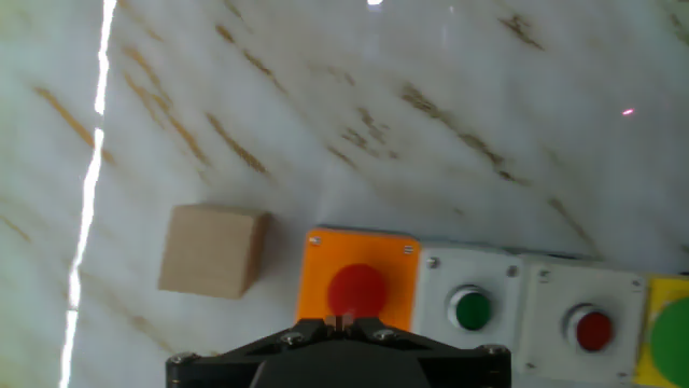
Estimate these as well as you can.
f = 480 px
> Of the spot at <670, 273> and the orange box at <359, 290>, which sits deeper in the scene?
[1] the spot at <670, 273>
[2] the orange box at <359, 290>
1
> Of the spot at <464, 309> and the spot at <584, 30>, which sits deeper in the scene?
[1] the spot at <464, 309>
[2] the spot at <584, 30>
2
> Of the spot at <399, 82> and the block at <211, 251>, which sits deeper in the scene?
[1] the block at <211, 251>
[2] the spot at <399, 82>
2
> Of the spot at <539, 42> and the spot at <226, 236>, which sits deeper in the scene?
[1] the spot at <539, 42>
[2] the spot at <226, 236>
1
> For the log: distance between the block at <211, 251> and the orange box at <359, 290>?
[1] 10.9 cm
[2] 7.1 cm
1
